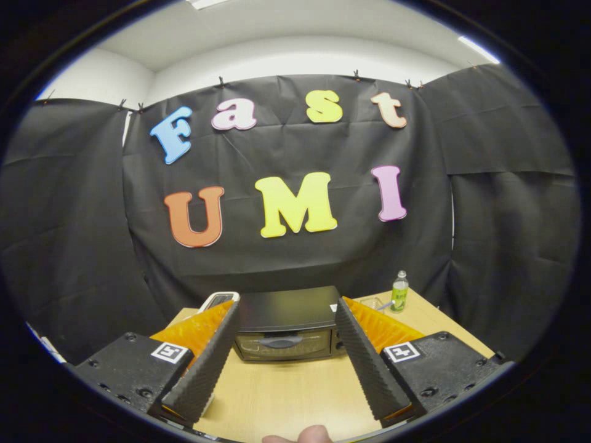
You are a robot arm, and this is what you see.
Is the distance from the camera to the surface at (282, 314) greater than the distance to the surface at (255, 160)? Reply YES or NO. NO.
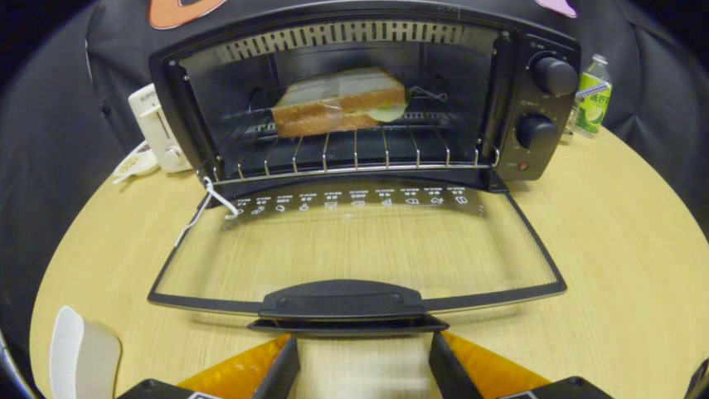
Is the distance from the camera to the surface at (463, 241) greater than the distance to the surface at (291, 331)? Reply YES or NO. YES.
